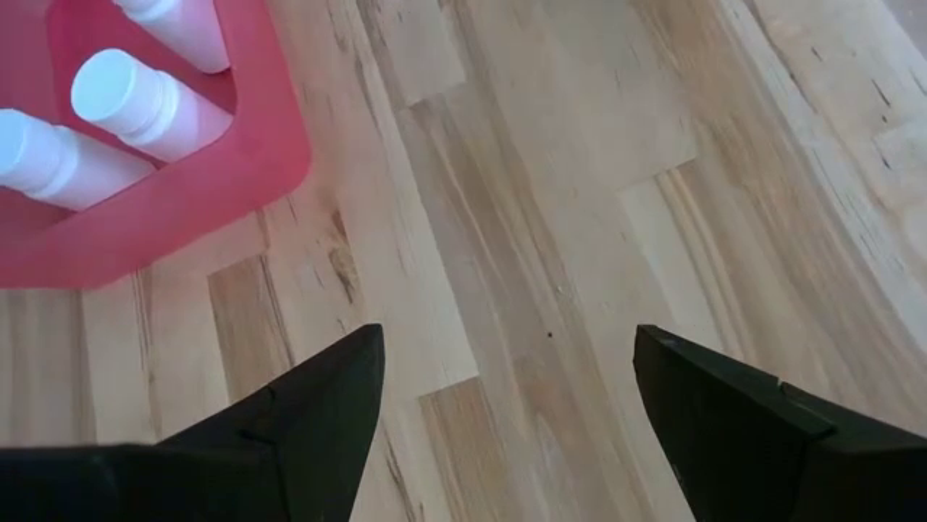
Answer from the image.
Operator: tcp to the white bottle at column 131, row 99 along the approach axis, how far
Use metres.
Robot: 0.127 metres.
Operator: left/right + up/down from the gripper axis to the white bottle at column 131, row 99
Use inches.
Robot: 6.5 inches left; 2.0 inches up.
